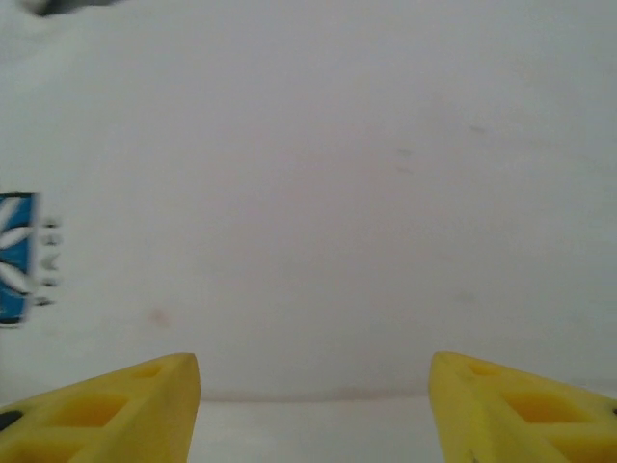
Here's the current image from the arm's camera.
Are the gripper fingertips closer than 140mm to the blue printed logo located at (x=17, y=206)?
No.
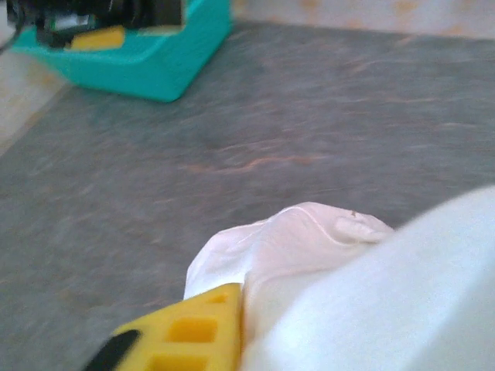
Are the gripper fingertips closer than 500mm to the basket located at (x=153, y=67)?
Yes.
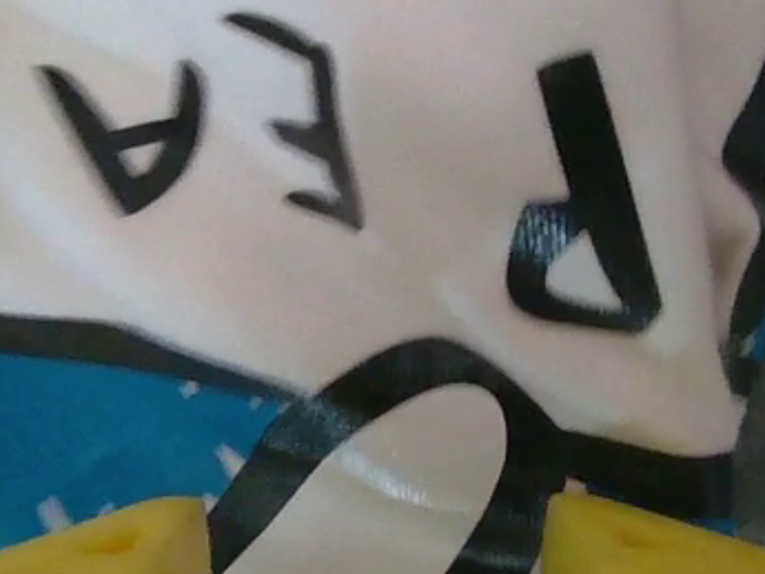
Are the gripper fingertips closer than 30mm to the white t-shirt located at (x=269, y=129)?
No.
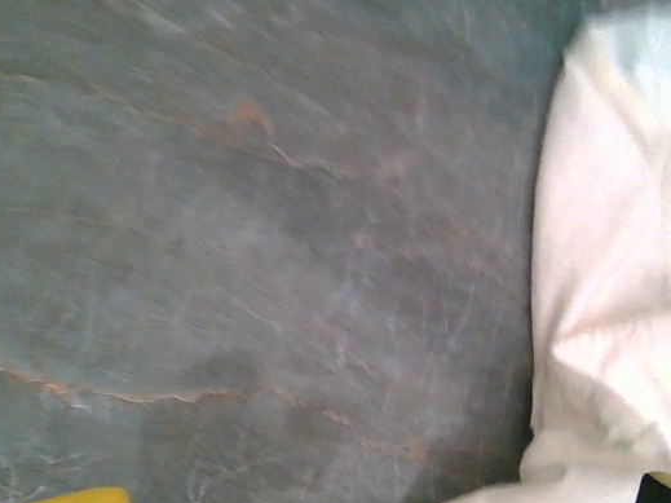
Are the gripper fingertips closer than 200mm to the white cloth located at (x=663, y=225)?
No.
